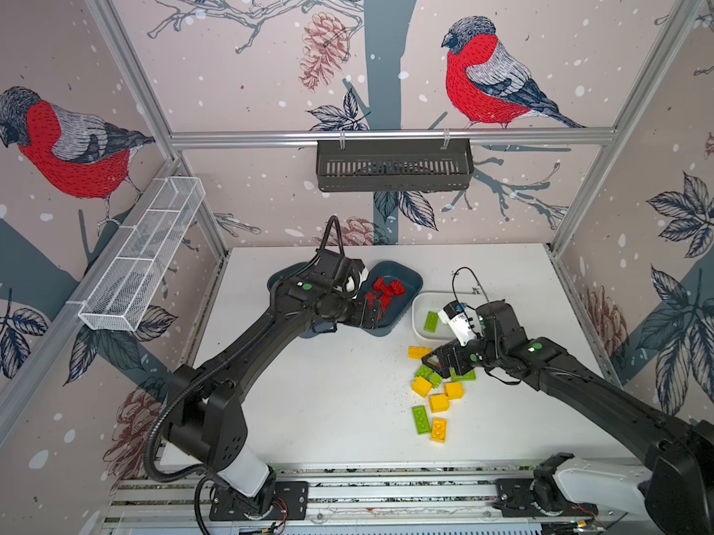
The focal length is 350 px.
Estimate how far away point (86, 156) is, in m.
0.721
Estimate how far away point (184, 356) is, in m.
1.034
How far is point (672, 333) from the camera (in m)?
0.783
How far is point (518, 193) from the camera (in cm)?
113.8
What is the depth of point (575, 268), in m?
1.182
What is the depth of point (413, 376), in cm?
93.8
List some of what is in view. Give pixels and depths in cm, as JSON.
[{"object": "white mesh wire shelf", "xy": [142, 251], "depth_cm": 81.0}, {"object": "black hanging wire basket", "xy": [342, 165], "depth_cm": 97.4}]
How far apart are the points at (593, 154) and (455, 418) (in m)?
0.840
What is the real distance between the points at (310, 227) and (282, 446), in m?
0.706
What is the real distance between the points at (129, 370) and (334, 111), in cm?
82.1
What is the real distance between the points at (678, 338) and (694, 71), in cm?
56.5
